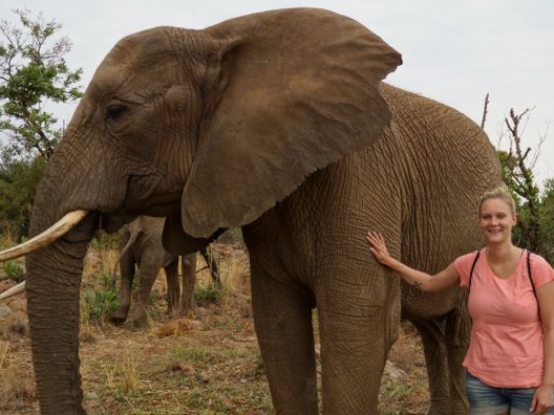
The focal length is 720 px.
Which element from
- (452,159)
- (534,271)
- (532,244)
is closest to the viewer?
(534,271)

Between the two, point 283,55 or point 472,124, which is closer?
point 283,55

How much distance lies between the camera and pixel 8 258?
129 inches

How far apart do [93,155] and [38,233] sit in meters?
0.46

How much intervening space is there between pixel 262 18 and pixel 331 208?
1033mm

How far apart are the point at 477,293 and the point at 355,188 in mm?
828

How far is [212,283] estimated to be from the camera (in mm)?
13019

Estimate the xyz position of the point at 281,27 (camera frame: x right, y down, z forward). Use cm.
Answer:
(2, -90, 363)

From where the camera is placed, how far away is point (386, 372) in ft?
22.5

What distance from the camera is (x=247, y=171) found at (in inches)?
137

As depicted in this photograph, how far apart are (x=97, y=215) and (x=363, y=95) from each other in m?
1.46

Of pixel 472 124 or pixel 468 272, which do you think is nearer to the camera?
pixel 468 272

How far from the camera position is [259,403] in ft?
19.9

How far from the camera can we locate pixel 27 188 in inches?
643

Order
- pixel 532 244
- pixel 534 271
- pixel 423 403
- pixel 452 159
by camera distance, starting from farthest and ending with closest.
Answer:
1. pixel 532 244
2. pixel 423 403
3. pixel 452 159
4. pixel 534 271

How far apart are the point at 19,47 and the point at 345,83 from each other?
1926 cm

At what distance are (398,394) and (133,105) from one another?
402cm

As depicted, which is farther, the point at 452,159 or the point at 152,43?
the point at 452,159

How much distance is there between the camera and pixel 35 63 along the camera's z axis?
20.6m

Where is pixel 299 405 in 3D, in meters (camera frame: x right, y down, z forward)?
(0.14, 1.21, 4.42)

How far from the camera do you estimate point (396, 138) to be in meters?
4.19

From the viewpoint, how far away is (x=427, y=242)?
178 inches

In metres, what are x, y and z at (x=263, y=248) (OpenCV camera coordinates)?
(-0.08, 0.24, 4.22)
